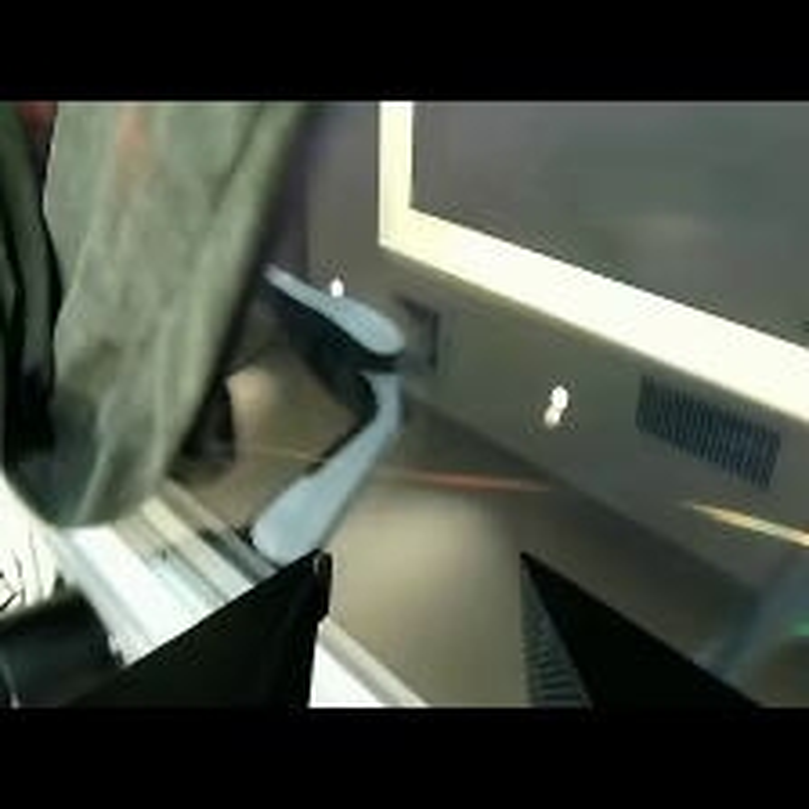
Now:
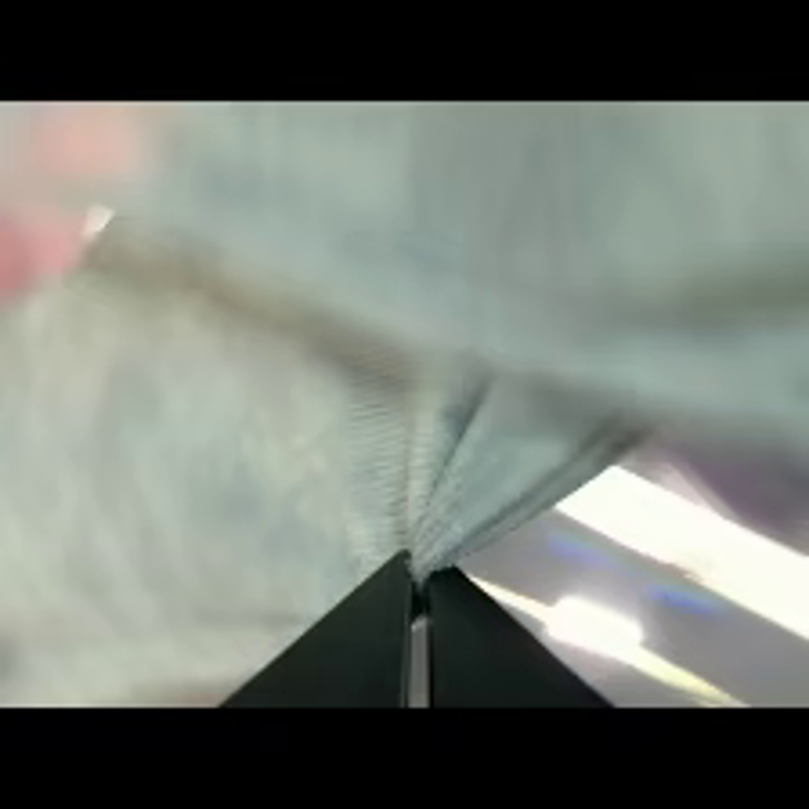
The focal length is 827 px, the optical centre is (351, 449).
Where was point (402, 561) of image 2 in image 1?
on the gripper
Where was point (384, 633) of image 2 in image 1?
on the gripper
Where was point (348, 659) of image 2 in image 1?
on the gripper
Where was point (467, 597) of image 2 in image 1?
on the gripper
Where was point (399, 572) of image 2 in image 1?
on the gripper
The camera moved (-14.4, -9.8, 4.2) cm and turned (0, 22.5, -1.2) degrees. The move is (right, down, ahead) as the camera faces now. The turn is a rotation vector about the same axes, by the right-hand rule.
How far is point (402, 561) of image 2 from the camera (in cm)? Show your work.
In image 1: it moves with the camera, so can't triangulate
Depth by eye ≈ 15.8 cm
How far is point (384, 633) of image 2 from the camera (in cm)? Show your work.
In image 1: it moves with the camera, so can't triangulate
Depth by eye ≈ 12.5 cm
